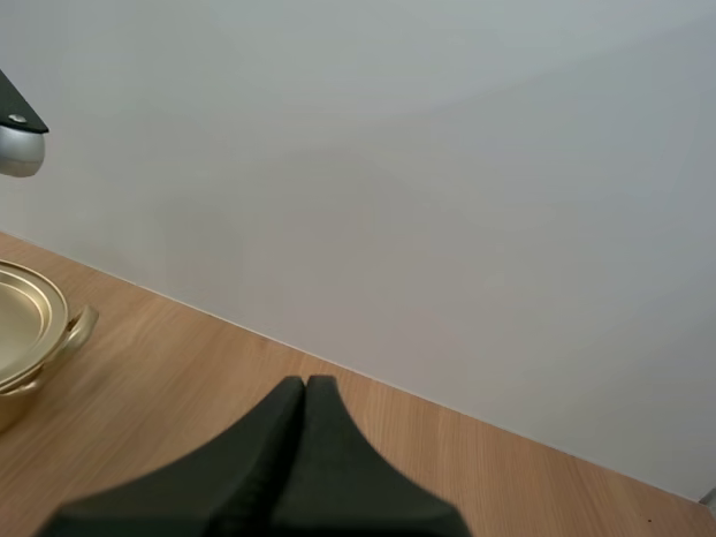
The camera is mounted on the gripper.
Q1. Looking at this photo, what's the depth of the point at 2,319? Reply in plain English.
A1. About 336 mm.

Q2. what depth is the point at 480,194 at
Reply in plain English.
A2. 394 mm from the camera.

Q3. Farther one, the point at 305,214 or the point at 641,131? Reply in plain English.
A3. I think the point at 305,214.

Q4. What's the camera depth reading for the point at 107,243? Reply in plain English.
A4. That's 499 mm.

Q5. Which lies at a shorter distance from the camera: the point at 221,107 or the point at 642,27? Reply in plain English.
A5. Closer: the point at 642,27

